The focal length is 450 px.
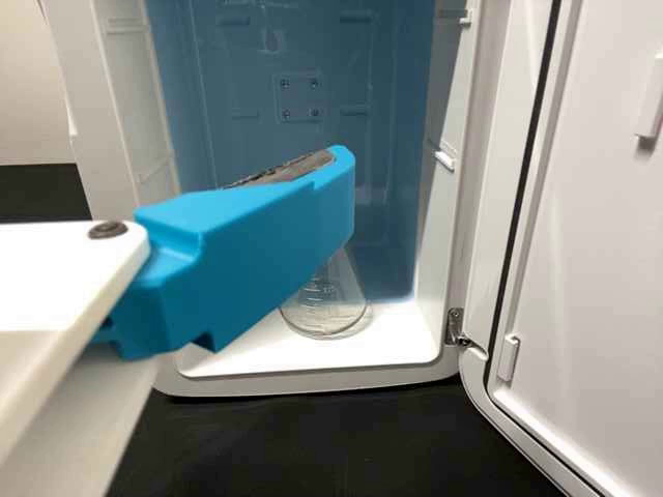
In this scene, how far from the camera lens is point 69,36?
23.7cm

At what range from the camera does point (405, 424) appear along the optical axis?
0.347 meters

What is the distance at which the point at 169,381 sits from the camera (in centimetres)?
36.4

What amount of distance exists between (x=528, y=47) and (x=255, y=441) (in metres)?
0.313

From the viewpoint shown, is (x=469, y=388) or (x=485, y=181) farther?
(x=469, y=388)

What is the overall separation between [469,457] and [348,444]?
8.5 centimetres

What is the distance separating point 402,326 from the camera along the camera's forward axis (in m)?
0.401

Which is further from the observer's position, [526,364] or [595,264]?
[526,364]

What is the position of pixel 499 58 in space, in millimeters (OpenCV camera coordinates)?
(98, -109, 259)

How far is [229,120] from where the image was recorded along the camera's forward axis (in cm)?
44.4

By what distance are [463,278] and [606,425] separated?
12.1 centimetres

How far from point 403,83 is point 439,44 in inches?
4.58

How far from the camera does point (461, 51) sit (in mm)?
276

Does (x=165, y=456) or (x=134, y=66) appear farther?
(x=165, y=456)

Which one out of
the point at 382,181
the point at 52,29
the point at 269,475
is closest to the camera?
the point at 52,29

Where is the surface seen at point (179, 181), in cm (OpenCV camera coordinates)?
(-11.4, -5.2, 35.0)

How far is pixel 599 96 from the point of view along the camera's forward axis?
0.707 feet

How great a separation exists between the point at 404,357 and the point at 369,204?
0.198m

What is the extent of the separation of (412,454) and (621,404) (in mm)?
141

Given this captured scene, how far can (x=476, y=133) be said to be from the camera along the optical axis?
0.280 m

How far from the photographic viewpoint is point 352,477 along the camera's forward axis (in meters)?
0.310

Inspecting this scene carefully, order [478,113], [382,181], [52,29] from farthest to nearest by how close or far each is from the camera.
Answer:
[382,181], [478,113], [52,29]

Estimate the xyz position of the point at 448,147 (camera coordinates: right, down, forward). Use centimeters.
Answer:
(8.3, -7.0, 31.0)
